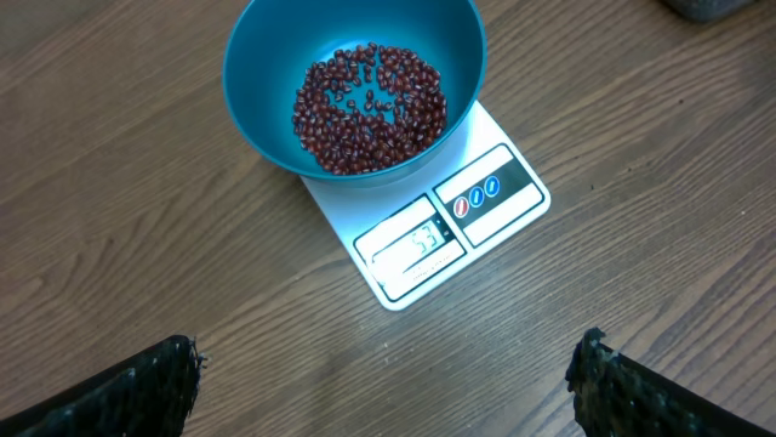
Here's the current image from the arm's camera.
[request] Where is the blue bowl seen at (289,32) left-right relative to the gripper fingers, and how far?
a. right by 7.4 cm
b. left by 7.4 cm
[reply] b.
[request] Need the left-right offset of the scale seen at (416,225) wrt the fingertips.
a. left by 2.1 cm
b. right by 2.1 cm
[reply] b.
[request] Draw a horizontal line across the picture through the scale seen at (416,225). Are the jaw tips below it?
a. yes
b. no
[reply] a.
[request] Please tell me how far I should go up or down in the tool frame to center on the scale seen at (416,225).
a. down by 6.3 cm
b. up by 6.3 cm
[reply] a.
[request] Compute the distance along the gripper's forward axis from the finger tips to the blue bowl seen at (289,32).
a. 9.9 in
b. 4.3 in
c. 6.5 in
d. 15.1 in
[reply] a.
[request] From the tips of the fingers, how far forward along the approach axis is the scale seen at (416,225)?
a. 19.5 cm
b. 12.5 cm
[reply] a.
